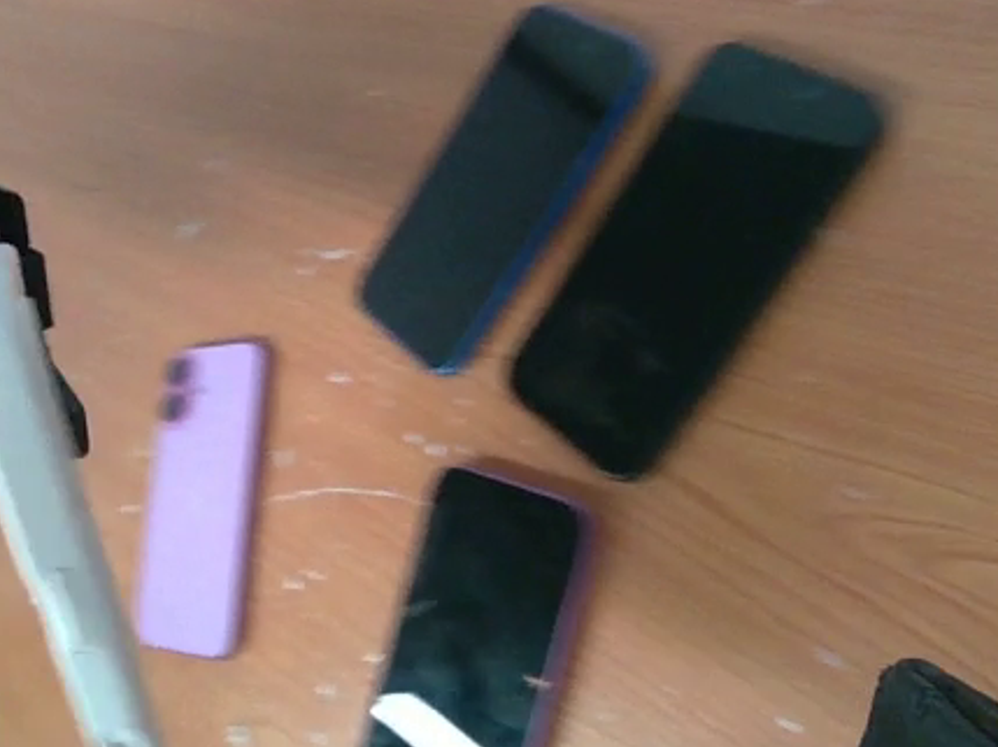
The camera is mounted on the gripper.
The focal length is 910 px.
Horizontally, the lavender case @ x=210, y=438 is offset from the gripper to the left.
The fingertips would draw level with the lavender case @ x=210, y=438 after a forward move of 30.4 centimeters.
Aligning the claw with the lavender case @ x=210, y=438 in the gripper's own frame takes 10.6 centimeters to the left and 16.0 centimeters down.
